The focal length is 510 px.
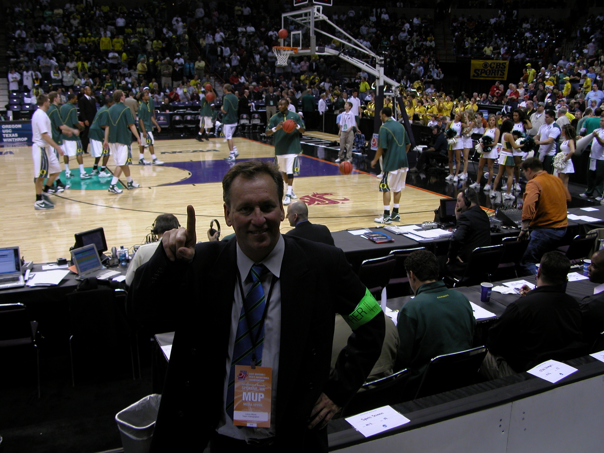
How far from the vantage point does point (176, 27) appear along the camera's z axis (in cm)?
2545

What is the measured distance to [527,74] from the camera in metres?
20.9

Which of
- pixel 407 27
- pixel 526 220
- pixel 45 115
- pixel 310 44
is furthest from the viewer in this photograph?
pixel 407 27

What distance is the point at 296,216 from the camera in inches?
195

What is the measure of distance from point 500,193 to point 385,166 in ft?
11.3

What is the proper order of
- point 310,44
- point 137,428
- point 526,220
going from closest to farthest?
point 137,428 → point 526,220 → point 310,44

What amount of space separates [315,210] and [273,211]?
7292mm

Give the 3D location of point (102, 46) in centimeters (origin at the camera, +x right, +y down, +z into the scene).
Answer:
(-887, -800, 2291)

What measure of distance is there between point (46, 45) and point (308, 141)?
1229cm

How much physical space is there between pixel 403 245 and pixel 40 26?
23165mm

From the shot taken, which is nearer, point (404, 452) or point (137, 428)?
point (137, 428)

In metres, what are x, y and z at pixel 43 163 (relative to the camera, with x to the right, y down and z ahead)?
(-4.33, -1.06, 8.63)

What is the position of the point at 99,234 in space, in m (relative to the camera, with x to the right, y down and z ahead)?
(-2.00, 0.08, 5.07)

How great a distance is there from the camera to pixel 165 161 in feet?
44.9

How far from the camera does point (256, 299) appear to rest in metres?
1.66

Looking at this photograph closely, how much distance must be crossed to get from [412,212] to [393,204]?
54 cm

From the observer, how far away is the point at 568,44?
26312 millimetres

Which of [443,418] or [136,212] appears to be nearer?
[443,418]

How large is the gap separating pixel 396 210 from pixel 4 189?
25.1ft

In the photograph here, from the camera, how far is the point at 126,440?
6.47 feet

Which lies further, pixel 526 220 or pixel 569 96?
pixel 569 96

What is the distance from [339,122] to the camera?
13.6m

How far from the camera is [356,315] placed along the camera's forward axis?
5.89 ft
